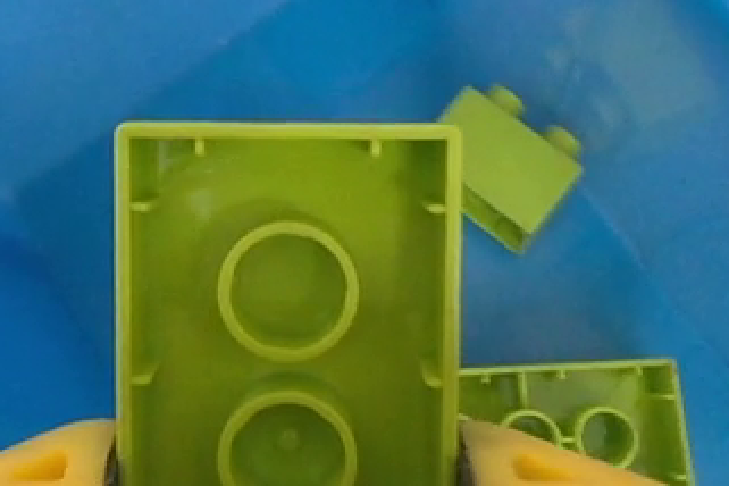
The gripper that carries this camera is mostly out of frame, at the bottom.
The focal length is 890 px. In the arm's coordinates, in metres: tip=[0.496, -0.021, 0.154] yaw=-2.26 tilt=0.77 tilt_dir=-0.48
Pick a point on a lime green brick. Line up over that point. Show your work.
Lime green brick: pixel (287, 348)
Spot straight below the gripper: (299, 467)
Gap right in the picture ≈ 0.002 m
Gap up in the picture ≈ 0.012 m
Picture right, in the arm's axes = (cos(yaw), sin(yaw)) = (cos(-2.26), sin(-2.26)) = (-0.636, -0.772)
Picture up, in the arm's axes = (-sin(yaw), cos(yaw)) = (0.772, -0.636)
Move = gap right × picture right + gap up × picture up = 0.002 × (-0.636, -0.772) + 0.012 × (0.772, -0.636) = (0.008, -0.009) m
New position = tip + move = (0.496, -0.021) + (0.008, -0.009) = (0.504, -0.030) m
Distance to move = √(0.008² + (-0.009)²) = 0.012 m
Lined up before the move (within 0.02 m)? 0.012 < 0.02, so yes
